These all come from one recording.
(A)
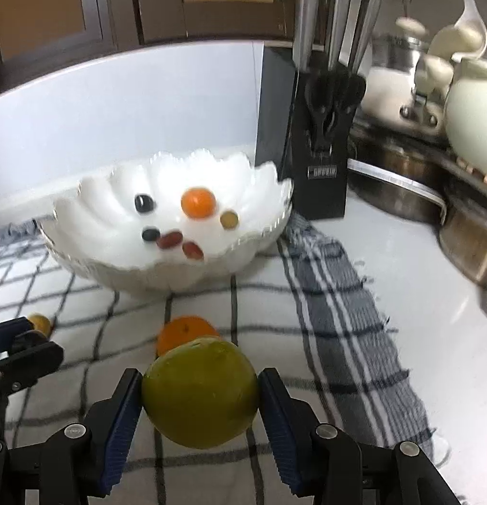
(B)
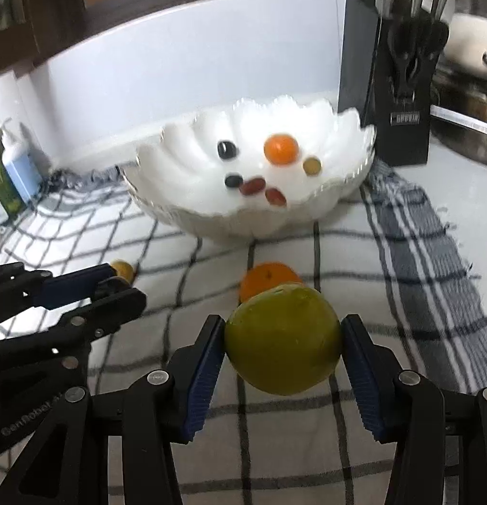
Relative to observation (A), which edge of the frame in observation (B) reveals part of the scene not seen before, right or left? left
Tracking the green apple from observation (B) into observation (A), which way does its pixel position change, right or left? left
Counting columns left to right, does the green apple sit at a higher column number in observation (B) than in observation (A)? yes
